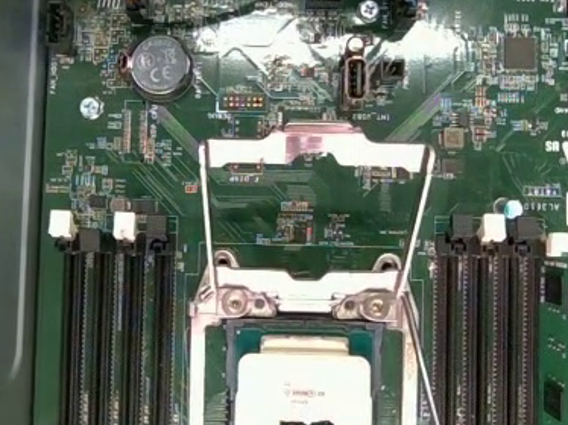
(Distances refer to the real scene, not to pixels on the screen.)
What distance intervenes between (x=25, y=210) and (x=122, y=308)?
46 mm

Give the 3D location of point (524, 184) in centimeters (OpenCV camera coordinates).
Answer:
(8.1, -1.0, 20.6)

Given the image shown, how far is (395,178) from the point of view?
205 millimetres

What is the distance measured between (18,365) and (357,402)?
11.1 cm

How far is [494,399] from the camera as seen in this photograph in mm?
201

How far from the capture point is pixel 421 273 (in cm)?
20.4

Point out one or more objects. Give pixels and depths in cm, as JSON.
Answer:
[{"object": "cpu cover", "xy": [316, 138], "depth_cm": 15.4}]

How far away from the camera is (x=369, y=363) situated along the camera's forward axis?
0.198m

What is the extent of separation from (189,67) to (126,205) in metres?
0.051

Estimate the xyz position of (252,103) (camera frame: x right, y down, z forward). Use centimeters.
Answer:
(-1.1, -3.7, 20.5)

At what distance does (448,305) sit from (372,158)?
71mm

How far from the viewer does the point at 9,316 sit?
189 mm

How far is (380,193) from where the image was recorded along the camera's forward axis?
0.205 metres

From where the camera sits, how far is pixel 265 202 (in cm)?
20.4

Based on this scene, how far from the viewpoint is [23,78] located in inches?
7.54
